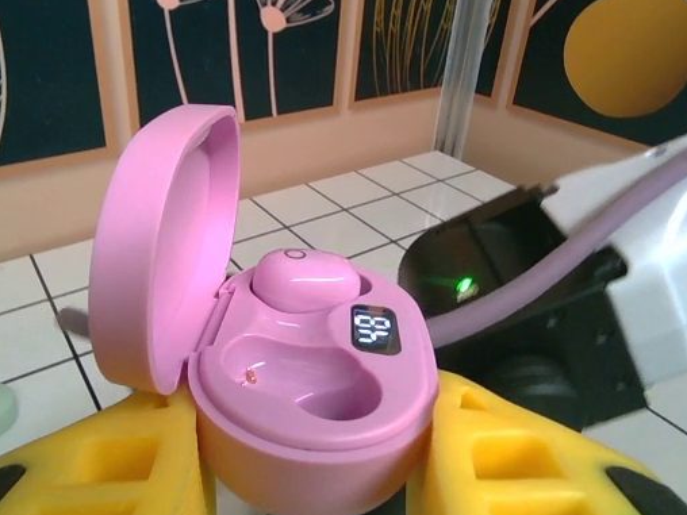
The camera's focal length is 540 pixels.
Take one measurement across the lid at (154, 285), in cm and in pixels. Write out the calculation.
True size ≈ 4.2 cm
Edge pixels: (136, 388), (188, 106)
Size in pixels = √((188 - 136)² + (388 - 106)²) = 287 px
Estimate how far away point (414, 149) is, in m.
0.984
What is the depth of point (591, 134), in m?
0.805
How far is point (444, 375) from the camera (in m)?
0.086
